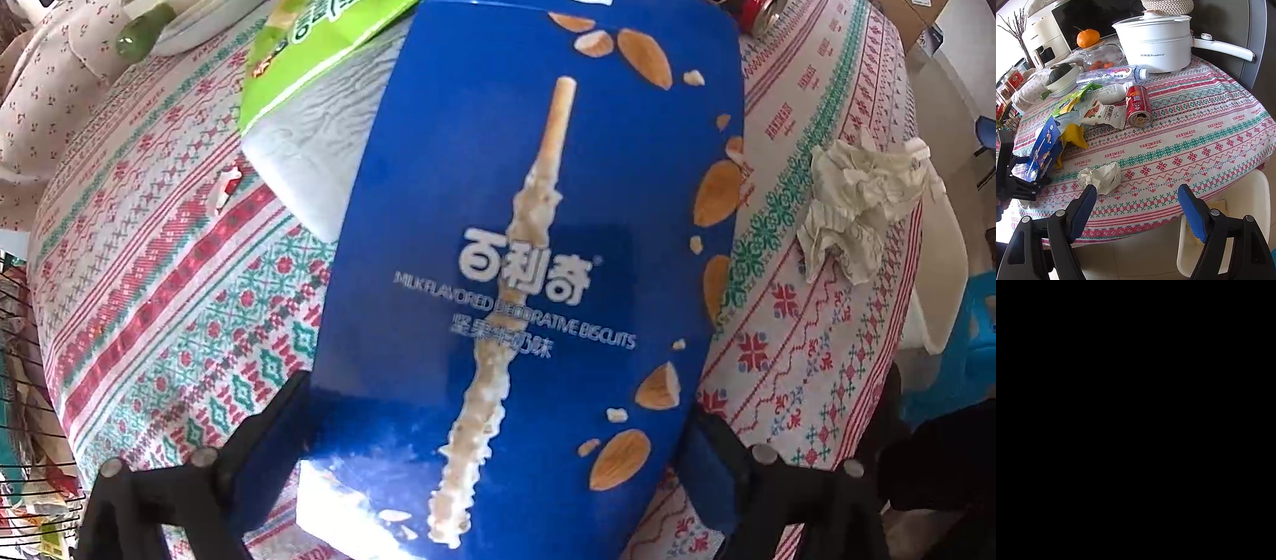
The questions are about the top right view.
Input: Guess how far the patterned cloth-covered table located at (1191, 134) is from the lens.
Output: Maybe 23.7 cm.
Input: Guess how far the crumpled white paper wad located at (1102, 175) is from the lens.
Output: Maybe 18.4 cm.
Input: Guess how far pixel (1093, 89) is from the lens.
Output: Maybe 33.3 cm.
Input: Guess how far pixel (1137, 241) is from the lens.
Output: Maybe 39.5 cm.
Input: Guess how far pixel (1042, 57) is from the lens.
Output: Maybe 43.0 cm.
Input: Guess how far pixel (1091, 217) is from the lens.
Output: Maybe 18.9 cm.
